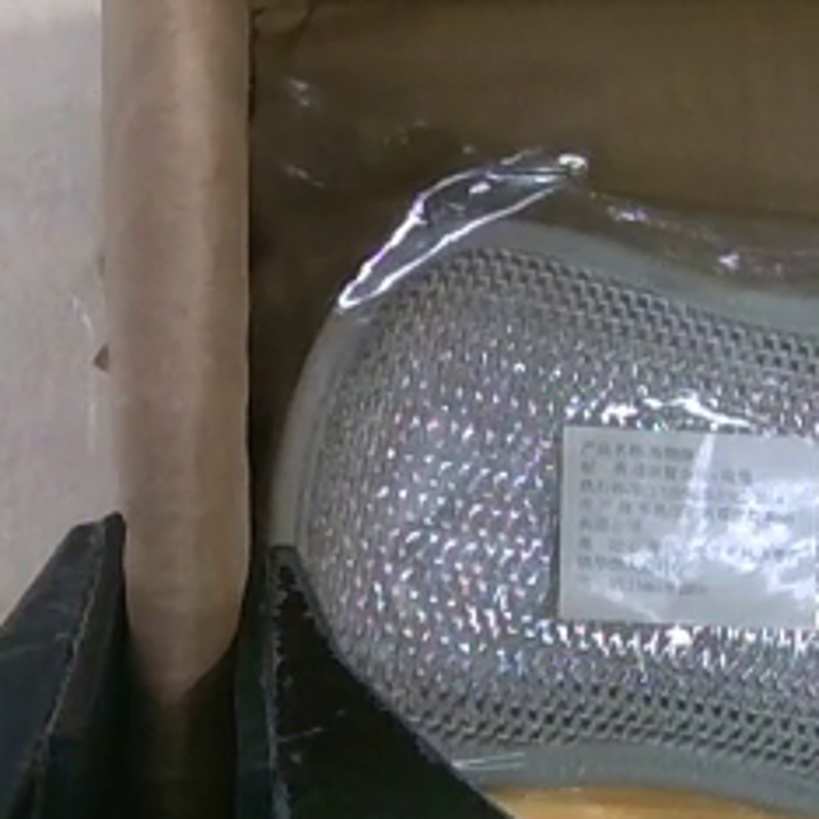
**Question:** Tell me the distance from the camera to the label @ (691, 526).
**Answer:** about 0.212 m

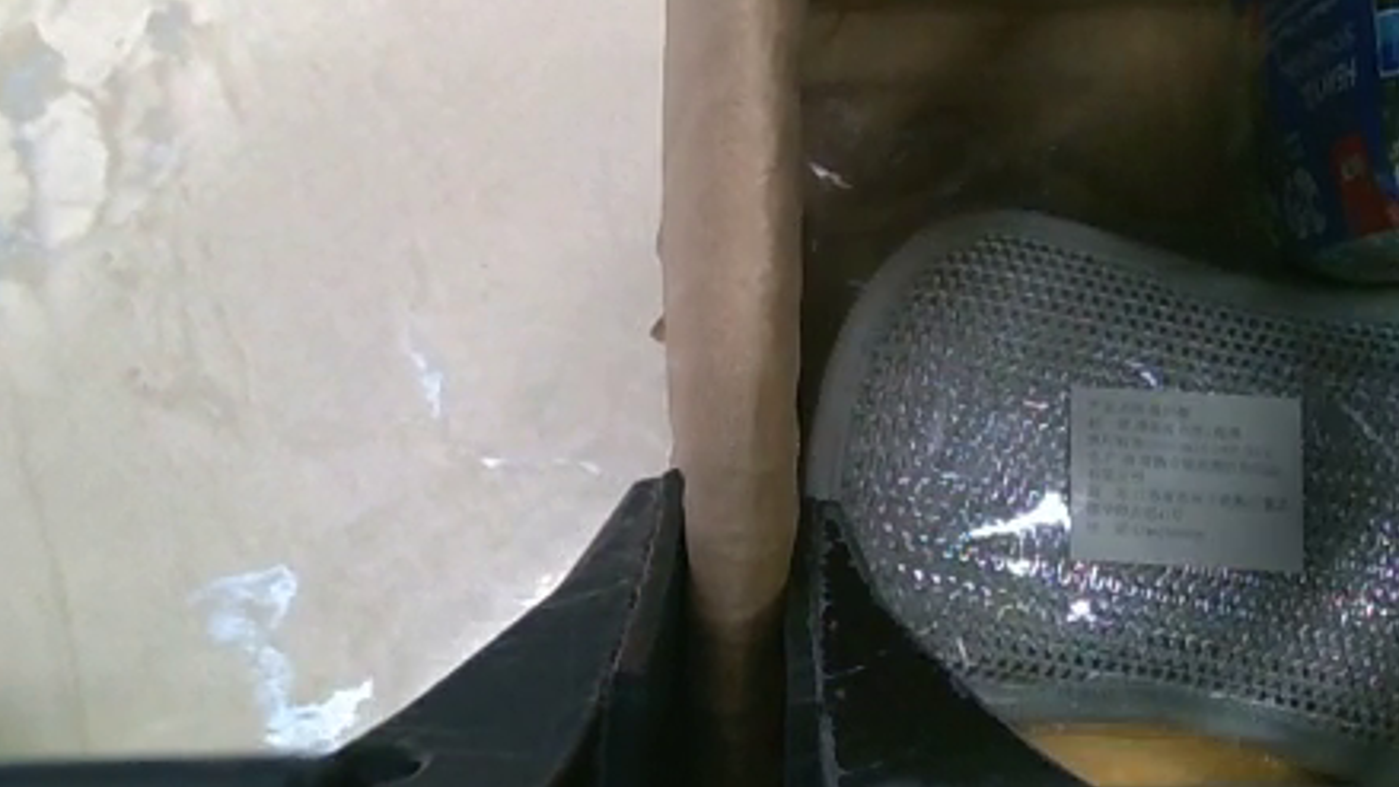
**Question:** Tell me the distance from the camera to the label @ (1187, 479).
**Answer:** about 0.213 m

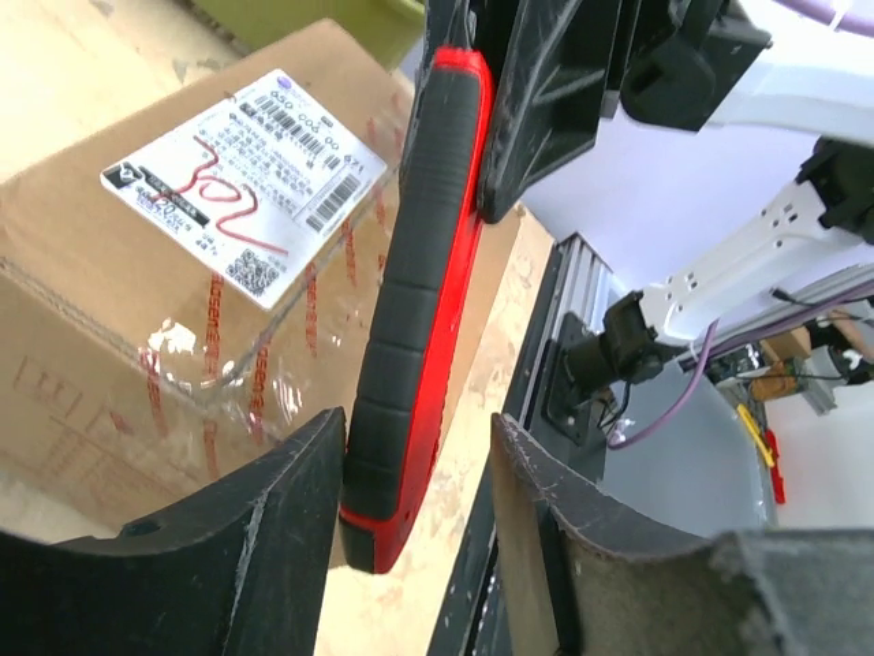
**Question:** Tell me the distance from the camera to the white label @ (253, 183).
**Answer:** about 0.230 m

